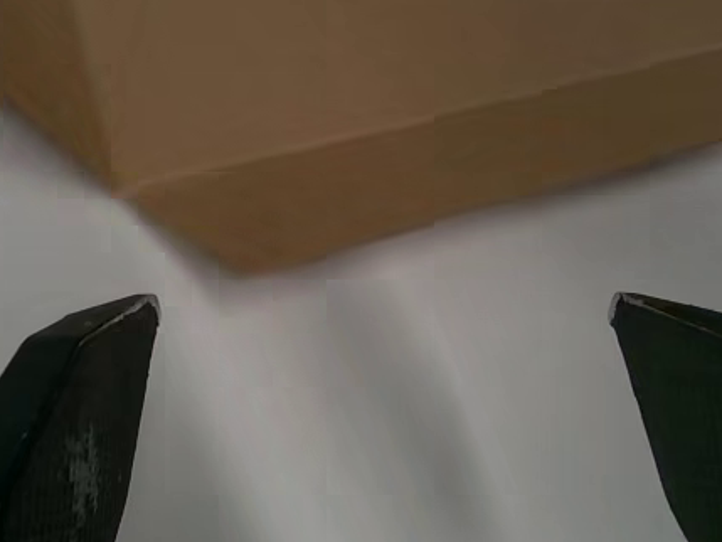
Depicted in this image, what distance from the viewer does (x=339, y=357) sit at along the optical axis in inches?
6.42

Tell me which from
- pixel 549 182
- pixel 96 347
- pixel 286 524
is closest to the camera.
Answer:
pixel 96 347

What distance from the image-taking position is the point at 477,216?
184 millimetres

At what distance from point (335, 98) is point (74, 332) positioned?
133 millimetres

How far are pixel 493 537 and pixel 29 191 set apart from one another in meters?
0.141

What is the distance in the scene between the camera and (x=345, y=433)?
15.7cm

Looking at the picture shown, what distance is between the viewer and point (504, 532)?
15.5 centimetres

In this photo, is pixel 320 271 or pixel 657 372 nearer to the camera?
pixel 657 372

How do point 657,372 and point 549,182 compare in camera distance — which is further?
point 549,182

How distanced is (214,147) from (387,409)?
0.275ft

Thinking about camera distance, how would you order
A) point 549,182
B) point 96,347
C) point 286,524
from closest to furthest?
point 96,347
point 286,524
point 549,182

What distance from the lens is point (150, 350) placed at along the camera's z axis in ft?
0.317

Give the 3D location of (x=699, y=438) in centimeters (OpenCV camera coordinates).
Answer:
(4.1, 2.0, 8.2)

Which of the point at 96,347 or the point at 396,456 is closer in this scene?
the point at 96,347

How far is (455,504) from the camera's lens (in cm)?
15.6

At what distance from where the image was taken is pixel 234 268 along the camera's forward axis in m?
0.166

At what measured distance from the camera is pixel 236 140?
181 mm

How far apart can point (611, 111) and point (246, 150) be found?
0.109 m

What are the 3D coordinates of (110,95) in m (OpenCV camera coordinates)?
(-0.070, -0.049, 0.179)

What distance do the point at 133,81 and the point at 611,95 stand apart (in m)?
0.142

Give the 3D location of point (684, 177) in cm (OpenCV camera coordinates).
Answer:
(9.6, -2.8, 20.0)

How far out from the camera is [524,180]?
18.4 cm
